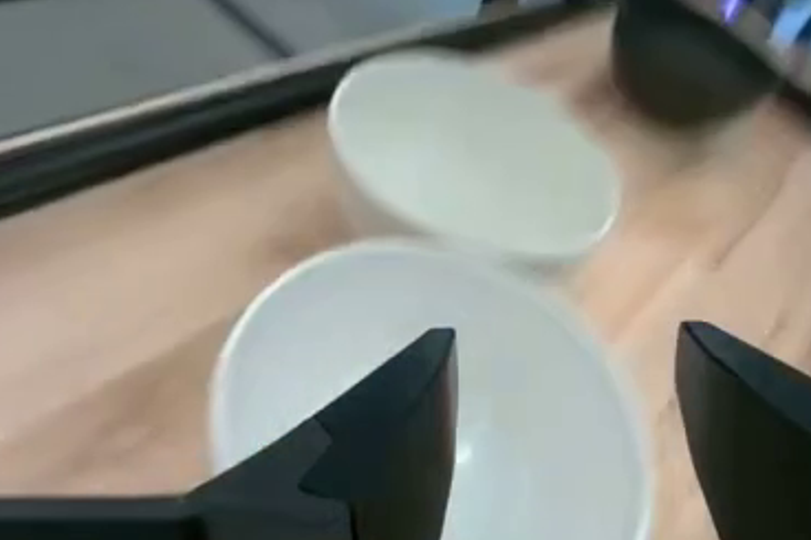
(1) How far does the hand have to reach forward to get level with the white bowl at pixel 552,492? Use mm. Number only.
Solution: 124
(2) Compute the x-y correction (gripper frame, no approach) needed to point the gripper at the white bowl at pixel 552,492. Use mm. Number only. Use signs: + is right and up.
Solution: 10, -130
